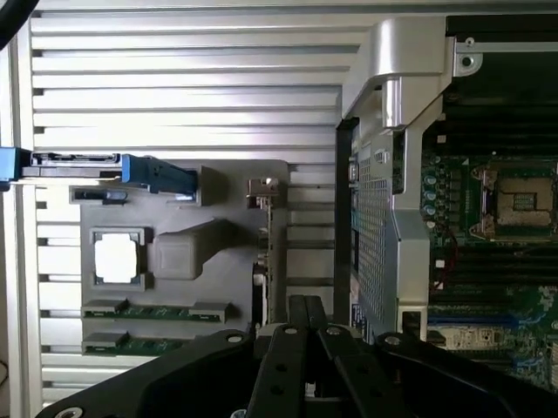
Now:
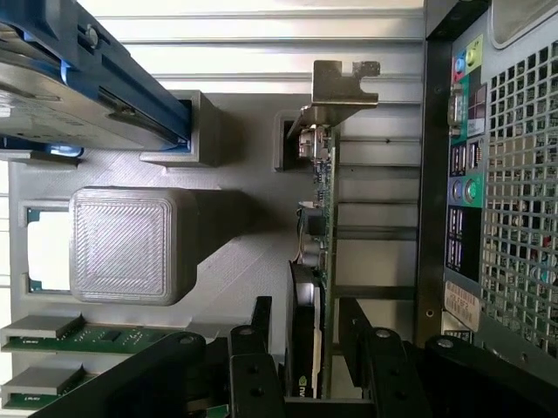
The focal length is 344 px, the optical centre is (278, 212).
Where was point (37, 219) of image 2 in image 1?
[100, 238]
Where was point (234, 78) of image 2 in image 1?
[221, 148]
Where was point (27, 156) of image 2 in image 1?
[100, 203]
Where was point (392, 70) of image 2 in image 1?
[319, 143]
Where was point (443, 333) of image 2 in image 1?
[350, 305]
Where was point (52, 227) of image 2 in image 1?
[110, 244]
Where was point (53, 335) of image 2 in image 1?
[113, 310]
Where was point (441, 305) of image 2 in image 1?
[349, 287]
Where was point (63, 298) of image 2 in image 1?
[116, 288]
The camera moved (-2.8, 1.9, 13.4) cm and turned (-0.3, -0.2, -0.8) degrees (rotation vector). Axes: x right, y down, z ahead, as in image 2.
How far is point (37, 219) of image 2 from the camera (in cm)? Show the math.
Match in image 1: (100, 238)
Lens distortion: small
Without the rotation = (100, 238) rotated by (0.3, 0.2, 0.8) degrees = (101, 234)
Disparity in x = 101 - 37 = 64 px
Pixels from centre = 101 - 278 = -177 px
Depth = (focal length * move right - pixels from centre * move ahead) / disparity = (344 * (-2.8) - (-177) * 13.4) / 64 = (-963.2 - (-2371.8)) / 64 = 1408.6 / 64 = 22.0 cm
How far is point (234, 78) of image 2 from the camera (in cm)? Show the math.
Match in image 1: (221, 148)
Lens distortion: small
Without the rotation = (221, 148) rotated by (0.3, 0.2, 0.8) degrees = (223, 145)
Disparity in y = 145 - 78 = 67 px
Pixels from centre = 145 - 212 = -67 px
Depth = (focal length * move down - pixels from centre * move ahead) / disparity = (344 * 1.9 - (-67) * 13.4) / 67 = (653.6 - (-897.8)) / 67 = 1551.4 / 67 = 23.2 cm
